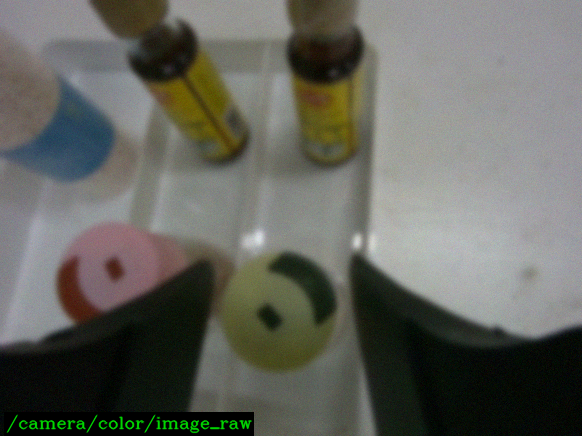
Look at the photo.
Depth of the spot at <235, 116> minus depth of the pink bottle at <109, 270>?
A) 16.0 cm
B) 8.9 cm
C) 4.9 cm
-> B)
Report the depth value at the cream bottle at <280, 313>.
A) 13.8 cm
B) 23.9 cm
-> A)
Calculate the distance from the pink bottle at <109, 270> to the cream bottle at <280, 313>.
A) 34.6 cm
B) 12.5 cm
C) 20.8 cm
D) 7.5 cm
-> D)
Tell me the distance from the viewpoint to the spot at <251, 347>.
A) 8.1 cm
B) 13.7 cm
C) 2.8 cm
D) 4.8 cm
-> B)
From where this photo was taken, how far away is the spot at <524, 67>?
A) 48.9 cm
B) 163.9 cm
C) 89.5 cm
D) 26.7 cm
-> D)
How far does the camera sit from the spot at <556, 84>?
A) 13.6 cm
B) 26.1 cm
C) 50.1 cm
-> B)
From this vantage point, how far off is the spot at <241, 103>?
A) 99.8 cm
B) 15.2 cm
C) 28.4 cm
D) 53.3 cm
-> C)
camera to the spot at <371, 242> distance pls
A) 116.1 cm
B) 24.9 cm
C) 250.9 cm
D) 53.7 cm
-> B)
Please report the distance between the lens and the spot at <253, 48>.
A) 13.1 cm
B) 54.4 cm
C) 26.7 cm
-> C)
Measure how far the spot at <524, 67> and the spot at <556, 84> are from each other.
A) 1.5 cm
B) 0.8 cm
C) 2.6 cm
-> C)
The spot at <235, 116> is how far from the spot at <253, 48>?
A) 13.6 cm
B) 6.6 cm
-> B)
